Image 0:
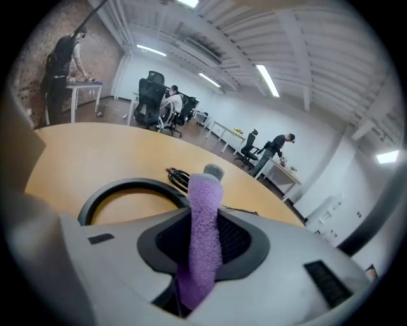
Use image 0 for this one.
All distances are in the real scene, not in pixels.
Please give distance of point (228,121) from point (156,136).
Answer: 4.64 metres.
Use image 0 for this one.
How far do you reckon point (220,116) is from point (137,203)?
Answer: 5.32 metres.
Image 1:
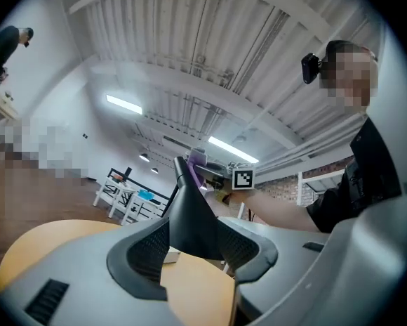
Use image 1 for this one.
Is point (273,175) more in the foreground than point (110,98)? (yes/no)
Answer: No.
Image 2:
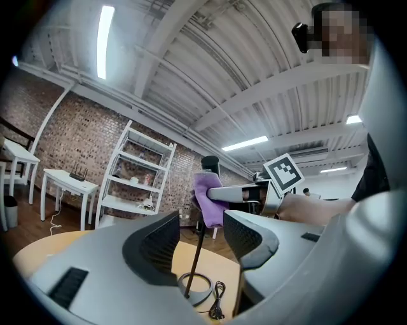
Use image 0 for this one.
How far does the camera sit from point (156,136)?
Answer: 0.30 metres.
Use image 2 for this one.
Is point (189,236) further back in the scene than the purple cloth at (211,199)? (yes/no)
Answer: Yes.
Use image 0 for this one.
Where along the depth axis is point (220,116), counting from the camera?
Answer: 4.76 metres.
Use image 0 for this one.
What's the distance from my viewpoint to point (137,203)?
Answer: 0.11 metres.
